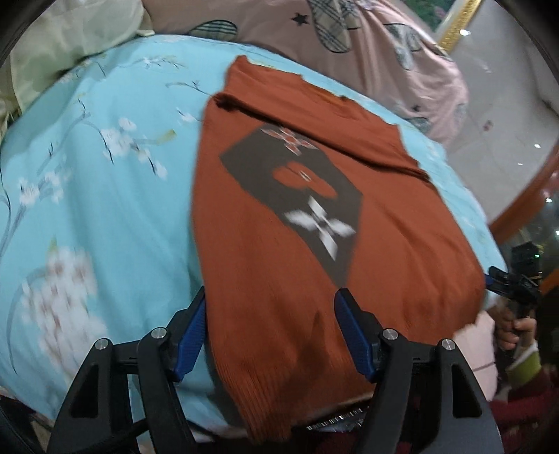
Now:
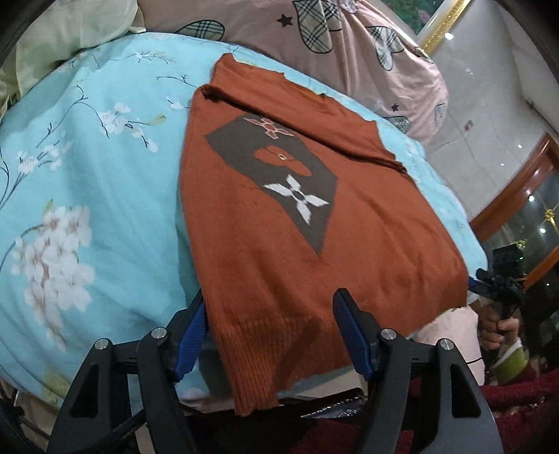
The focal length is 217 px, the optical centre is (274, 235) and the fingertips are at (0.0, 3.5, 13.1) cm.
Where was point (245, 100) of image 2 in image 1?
[262, 108]
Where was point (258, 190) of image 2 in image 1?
[278, 222]
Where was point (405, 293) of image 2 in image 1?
[426, 324]
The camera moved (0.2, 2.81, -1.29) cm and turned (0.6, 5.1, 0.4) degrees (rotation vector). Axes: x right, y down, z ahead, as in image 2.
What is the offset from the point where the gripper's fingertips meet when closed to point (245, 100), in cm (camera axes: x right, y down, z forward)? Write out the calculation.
Match in image 1: (262, 108)
Lens distortion: too large to triangulate
Estimated depth ≈ 26.3 cm
Right of the camera ≈ -4.1 cm
Down from the camera ≈ -19.3 cm
Offset = (right, down, depth) - fingertips = (-4.1, -19.3, 26.3) - (0.0, 3.5, 13.1) = (-4.1, -22.8, 13.2) cm
Is that point where the fingertips would close? no
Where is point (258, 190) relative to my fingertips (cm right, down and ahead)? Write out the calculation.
Match in image 1: (278, 222)
Lens distortion: small
Without the rotation = (278, 222) rotated by (-0.6, -5.1, -0.4) degrees = (259, 224)
Parallax in y = 224 - 190 = 34 px
Pixels from centre = 224 - 235 = -11 px
Depth = (focal length · move down - pixels from centre · move ahead) / parallax = (217 · 2.81 - (-11) · (-1.29)) / 34 = (609.77 - 14.19) / 34 = 595.58 / 34 = 17.5 cm
Right of the camera = (x - centre x) · depth / focal length = (258 - 274) · 17.5 / 217 = -1.3 cm
Down from the camera = (y - centre y) · depth / focal length = (190 - 235) · 17.5 / 217 = -3.6 cm
Offset = (right, down, depth) - fingertips = (-1.3, -3.6, 17.5) - (0.0, 3.5, 13.1) = (-1.3, -7.1, 4.4) cm
Is that point where the fingertips would close? no
